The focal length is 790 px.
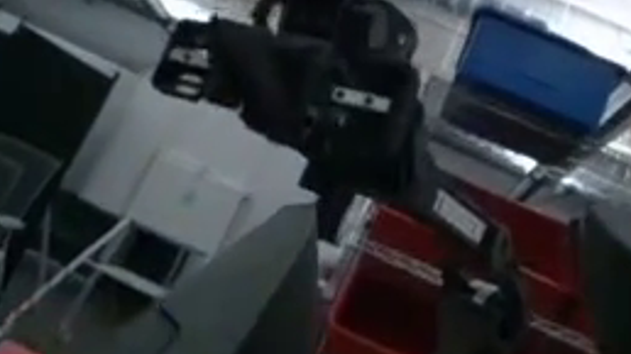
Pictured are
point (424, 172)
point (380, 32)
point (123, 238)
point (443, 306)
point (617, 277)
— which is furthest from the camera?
point (123, 238)

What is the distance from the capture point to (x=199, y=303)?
7.7cm

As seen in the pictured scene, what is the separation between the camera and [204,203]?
5.483m

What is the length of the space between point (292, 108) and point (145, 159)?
17.045 ft

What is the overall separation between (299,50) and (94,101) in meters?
4.835

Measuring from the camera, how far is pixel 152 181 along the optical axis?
18.156ft

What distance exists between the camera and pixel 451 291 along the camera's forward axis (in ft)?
2.714

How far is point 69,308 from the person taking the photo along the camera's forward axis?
18.075 ft

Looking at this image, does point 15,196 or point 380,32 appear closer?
point 380,32

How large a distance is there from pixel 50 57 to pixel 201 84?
193.44 inches

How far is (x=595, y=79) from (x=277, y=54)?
181.4cm

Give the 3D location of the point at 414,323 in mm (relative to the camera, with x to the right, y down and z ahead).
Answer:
(270, 391, 2163)

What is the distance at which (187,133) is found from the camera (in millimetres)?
5577

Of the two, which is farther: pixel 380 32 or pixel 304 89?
pixel 380 32

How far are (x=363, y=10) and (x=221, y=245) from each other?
4.953 meters

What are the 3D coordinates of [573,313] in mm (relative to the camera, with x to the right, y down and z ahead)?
(666, 351, 2031)

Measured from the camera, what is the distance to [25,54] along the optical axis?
5089mm

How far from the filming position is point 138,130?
5619mm

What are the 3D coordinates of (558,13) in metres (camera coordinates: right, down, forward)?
(1.204, -0.811, 3.786)

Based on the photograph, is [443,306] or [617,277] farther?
[443,306]

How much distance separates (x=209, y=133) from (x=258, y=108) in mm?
5104

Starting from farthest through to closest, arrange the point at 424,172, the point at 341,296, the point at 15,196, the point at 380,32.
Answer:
the point at 15,196 → the point at 341,296 → the point at 424,172 → the point at 380,32

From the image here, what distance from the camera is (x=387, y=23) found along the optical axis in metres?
0.571
